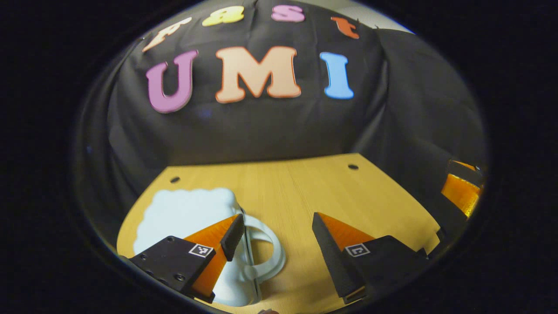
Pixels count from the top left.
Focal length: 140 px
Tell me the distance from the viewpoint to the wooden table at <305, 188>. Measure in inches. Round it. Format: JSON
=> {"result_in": 19}
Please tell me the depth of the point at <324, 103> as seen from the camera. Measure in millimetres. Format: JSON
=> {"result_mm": 562}
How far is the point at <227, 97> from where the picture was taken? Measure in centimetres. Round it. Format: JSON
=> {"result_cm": 49}
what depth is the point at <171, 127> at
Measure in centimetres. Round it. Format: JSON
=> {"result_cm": 50}
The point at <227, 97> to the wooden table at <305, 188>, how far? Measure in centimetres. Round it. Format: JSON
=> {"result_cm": 51}
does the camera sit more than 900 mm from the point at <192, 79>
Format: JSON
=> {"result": false}
